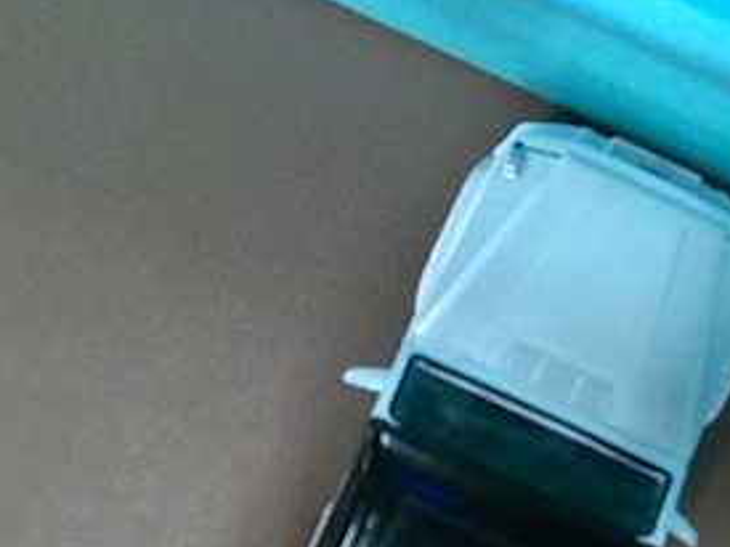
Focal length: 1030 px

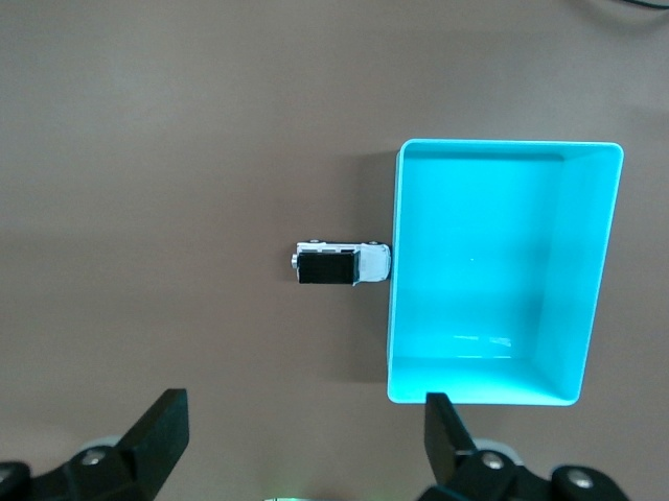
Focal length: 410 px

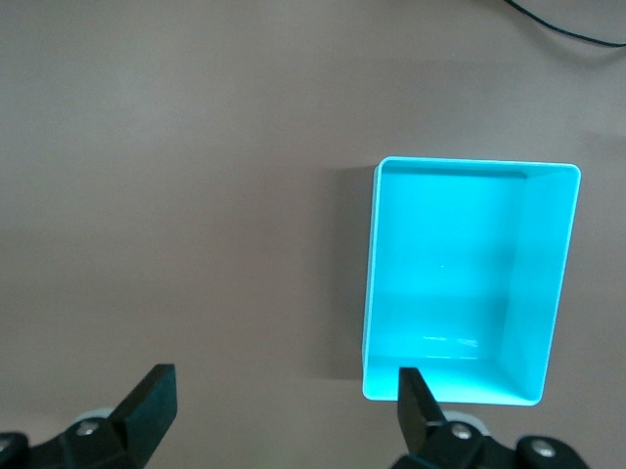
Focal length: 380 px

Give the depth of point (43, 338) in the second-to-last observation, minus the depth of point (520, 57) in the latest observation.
3.3 inches
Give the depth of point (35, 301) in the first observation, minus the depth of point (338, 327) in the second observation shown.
-15.6 inches
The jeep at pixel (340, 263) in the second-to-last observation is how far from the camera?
About 20.3 inches
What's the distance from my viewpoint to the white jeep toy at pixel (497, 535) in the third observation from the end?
About 5.2 inches
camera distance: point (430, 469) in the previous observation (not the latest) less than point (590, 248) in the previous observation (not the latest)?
Nope
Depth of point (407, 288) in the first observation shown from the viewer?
About 7.3 inches
